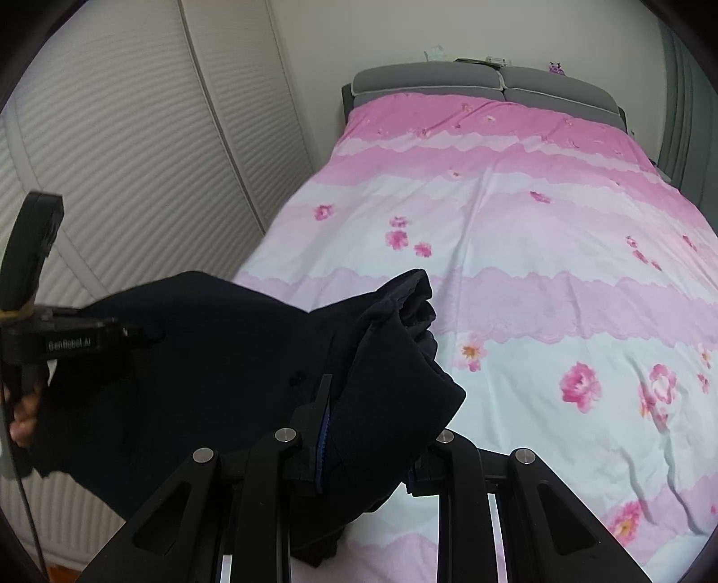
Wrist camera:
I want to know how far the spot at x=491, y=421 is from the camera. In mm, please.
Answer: 299mm.
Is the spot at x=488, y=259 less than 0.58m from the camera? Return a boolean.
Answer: True
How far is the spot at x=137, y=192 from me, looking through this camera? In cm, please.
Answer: 64.8cm.
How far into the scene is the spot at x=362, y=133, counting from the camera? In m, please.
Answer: 0.959m.
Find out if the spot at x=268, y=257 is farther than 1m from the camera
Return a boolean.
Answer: False
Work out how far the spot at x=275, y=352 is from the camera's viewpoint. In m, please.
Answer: 0.162m.
